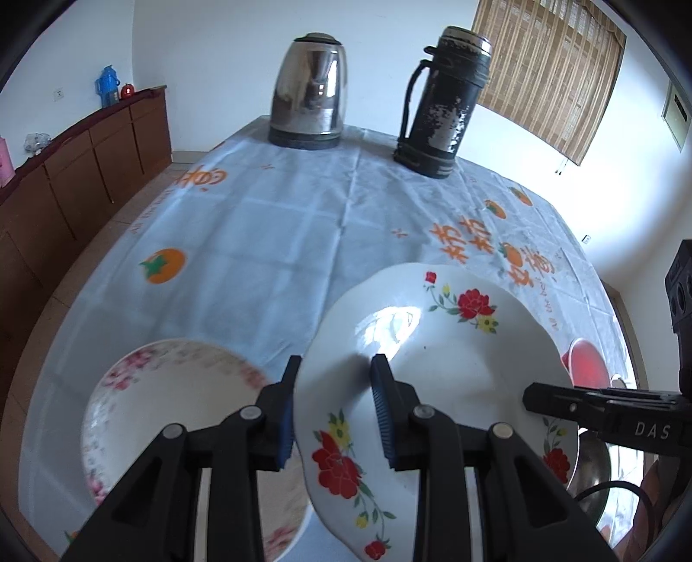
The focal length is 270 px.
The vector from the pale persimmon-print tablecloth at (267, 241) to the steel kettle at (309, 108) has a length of 32.2 cm.
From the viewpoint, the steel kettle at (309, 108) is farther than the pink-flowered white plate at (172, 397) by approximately 24.8 cm.
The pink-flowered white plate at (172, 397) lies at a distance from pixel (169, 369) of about 2.3 cm.
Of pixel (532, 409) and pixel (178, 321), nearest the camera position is pixel (532, 409).
